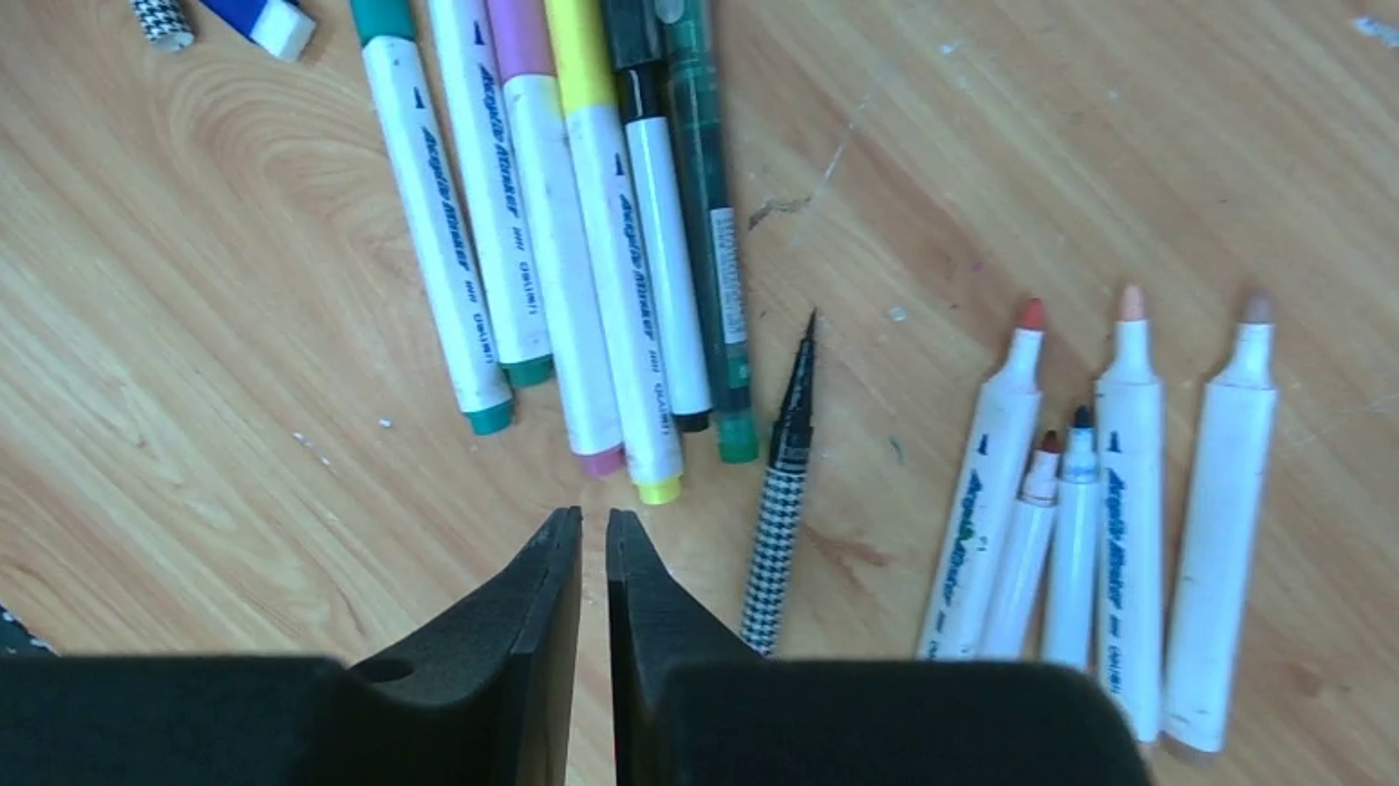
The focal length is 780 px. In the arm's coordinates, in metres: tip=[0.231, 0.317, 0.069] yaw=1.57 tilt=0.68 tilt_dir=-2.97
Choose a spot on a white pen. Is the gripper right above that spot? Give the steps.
White pen: at (1130, 393)
Where the gripper would land: (624, 476)
Offset right in the image ≈ 0.111 m
Offset up in the image ≈ 0.024 m
Image right, in the arm's axes = (cos(yaw), sin(yaw)) = (cos(1.57), sin(1.57)) = (0.001, 1.000)
Image up, in the arm's axes = (-sin(yaw), cos(yaw)) = (-1.000, 0.001)
Move = offset right * image right + offset up * image up = 0.111 * (0.001, 1.000) + 0.024 * (-1.000, 0.001) = (-0.024, 0.111) m
Goal = tip + move = (0.231, 0.317) + (-0.024, 0.111) = (0.207, 0.428) m
Length of the move = sqrt((-0.024)^2 + 0.111^2) = 0.114 m
Lined up (within 0.02 m)? 0.114 >= 0.02, so no
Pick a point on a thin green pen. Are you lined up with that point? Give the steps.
Thin green pen: at (709, 206)
Where the gripper would land: (624, 476)
Offset right in the image ≈ 0.019 m
Offset up in the image ≈ 0.063 m
Image right, in the arm's axes = (cos(yaw), sin(yaw)) = (cos(1.57), sin(1.57)) = (0.001, 1.000)
Image up, in the arm's axes = (-sin(yaw), cos(yaw)) = (-1.000, 0.001)
Move = offset right * image right + offset up * image up = 0.019 * (0.001, 1.000) + 0.063 * (-1.000, 0.001) = (-0.063, 0.019) m
Goal = tip + move = (0.231, 0.317) + (-0.063, 0.019) = (0.168, 0.336) m
Length of the move = sqrt((-0.063)^2 + 0.019^2) = 0.066 m
Lined up (within 0.02 m)? 0.066 >= 0.02, so no
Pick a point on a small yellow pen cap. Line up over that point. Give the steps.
Small yellow pen cap: at (577, 35)
Where the gripper would land: (624, 476)
Offset right in the image ≈ -0.010 m
Offset up in the image ≈ 0.099 m
Image right, in the arm's axes = (cos(yaw), sin(yaw)) = (cos(1.57), sin(1.57)) = (0.001, 1.000)
Image up, in the arm's axes = (-sin(yaw), cos(yaw)) = (-1.000, 0.001)
Move = offset right * image right + offset up * image up = -0.010 * (0.001, 1.000) + 0.099 * (-1.000, 0.001) = (-0.099, -0.010) m
Goal = tip + move = (0.231, 0.317) + (-0.099, -0.010) = (0.132, 0.307) m
Length of the move = sqrt((-0.099)^2 + (-0.010)^2) = 0.100 m
Lined up before moving (within 0.02 m)? 0.100 >= 0.02, so no
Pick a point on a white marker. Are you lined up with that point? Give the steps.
White marker: at (1242, 389)
Where the gripper would land: (624, 476)
Offset right in the image ≈ 0.133 m
Offset up in the image ≈ 0.026 m
Image right, in the arm's axes = (cos(yaw), sin(yaw)) = (cos(1.57), sin(1.57)) = (0.001, 1.000)
Image up, in the arm's axes = (-sin(yaw), cos(yaw)) = (-1.000, 0.001)
Move = offset right * image right + offset up * image up = 0.133 * (0.001, 1.000) + 0.026 * (-1.000, 0.001) = (-0.026, 0.133) m
Goal = tip + move = (0.231, 0.317) + (-0.026, 0.133) = (0.205, 0.450) m
Length of the move = sqrt((-0.026)^2 + 0.133^2) = 0.136 m
Lined up (within 0.02 m)? 0.136 >= 0.02, so no
